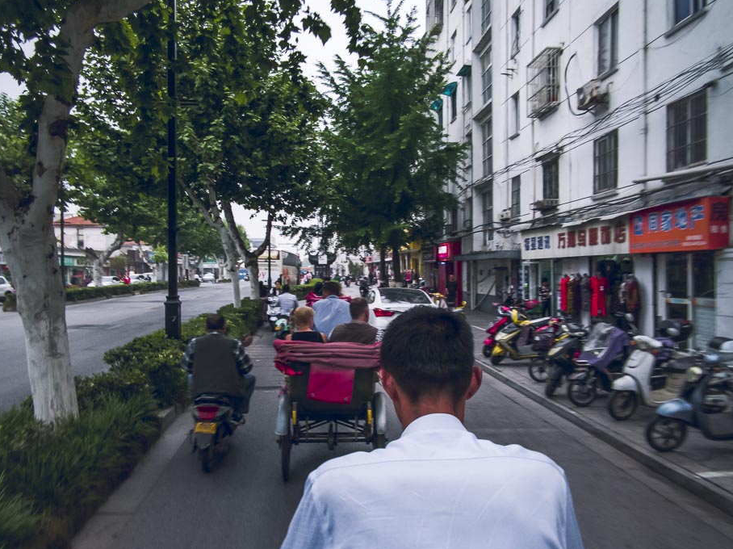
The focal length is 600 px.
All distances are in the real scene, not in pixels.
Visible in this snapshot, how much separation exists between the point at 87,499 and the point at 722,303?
33.2 ft

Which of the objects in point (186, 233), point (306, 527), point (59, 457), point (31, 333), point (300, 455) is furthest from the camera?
point (186, 233)

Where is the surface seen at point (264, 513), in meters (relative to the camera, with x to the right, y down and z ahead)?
(-0.81, 1.89, 4.67)

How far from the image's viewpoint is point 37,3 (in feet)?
15.7

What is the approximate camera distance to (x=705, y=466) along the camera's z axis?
19.3ft

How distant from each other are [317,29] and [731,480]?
21.0 ft

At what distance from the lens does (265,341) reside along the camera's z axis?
16.3 meters

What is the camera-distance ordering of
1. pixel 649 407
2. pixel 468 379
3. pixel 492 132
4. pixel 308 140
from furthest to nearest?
pixel 492 132 > pixel 308 140 > pixel 649 407 > pixel 468 379

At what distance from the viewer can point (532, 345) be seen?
1241 centimetres

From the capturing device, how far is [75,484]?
4.30 meters

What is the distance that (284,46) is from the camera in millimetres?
7567

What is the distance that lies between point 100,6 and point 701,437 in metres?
7.60

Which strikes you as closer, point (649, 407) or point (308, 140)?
point (649, 407)

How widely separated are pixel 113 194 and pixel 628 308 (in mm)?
14592

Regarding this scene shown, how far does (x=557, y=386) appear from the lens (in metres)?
9.28

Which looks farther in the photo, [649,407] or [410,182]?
[410,182]

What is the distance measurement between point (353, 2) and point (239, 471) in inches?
216

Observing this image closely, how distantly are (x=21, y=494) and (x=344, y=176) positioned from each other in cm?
2346

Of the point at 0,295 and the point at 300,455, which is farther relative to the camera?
the point at 0,295

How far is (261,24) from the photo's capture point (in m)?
7.40

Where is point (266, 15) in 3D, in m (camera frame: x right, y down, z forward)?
(-1.24, -3.19, 7.43)

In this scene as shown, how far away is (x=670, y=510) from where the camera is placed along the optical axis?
16.4 feet

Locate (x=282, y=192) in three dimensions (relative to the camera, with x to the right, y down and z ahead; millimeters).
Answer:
(-2797, -2684, 19638)
